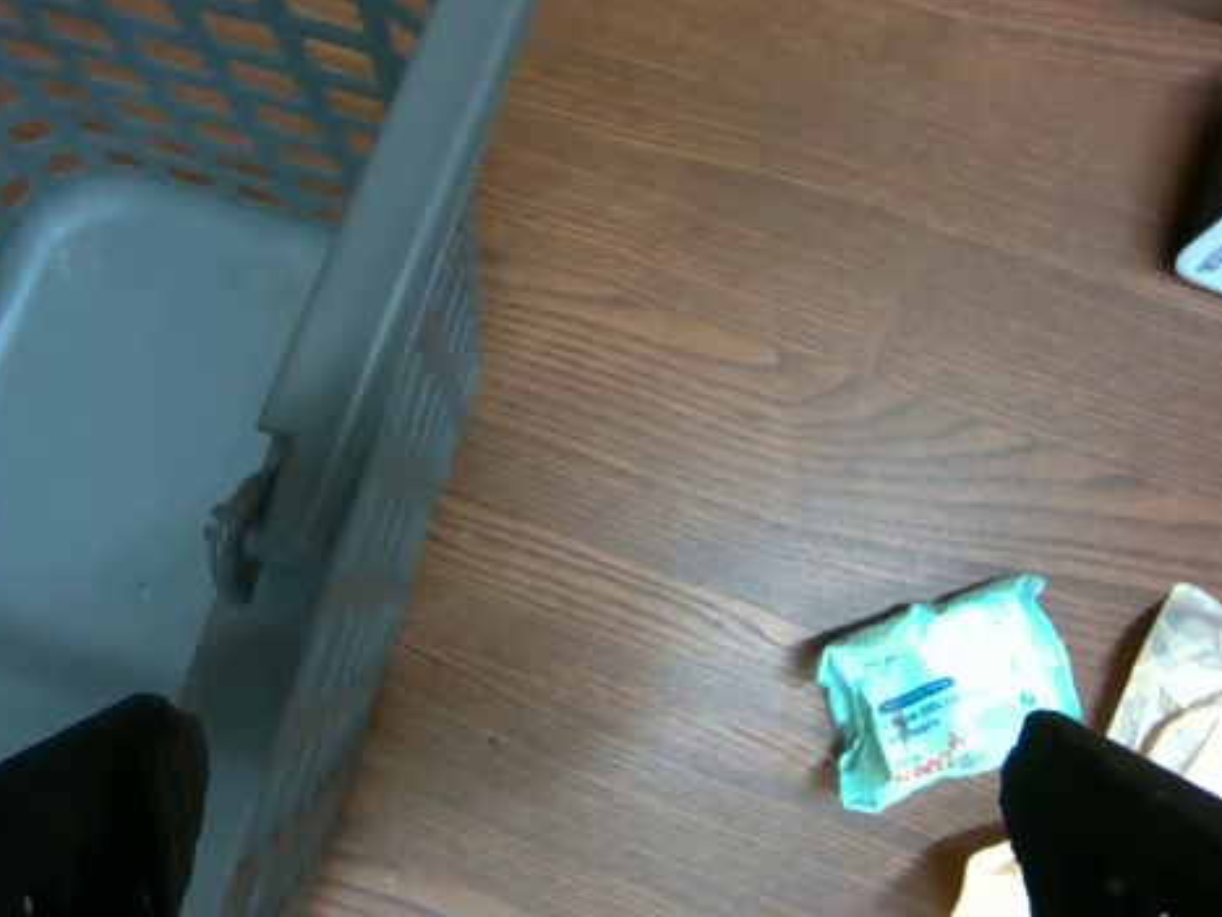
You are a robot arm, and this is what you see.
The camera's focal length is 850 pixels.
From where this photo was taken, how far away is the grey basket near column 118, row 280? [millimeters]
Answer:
399 millimeters
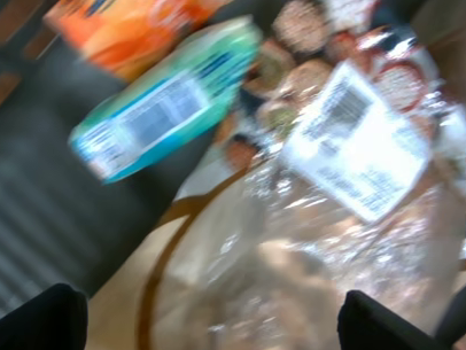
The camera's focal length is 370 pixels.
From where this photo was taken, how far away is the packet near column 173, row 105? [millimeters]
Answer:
130 millimeters
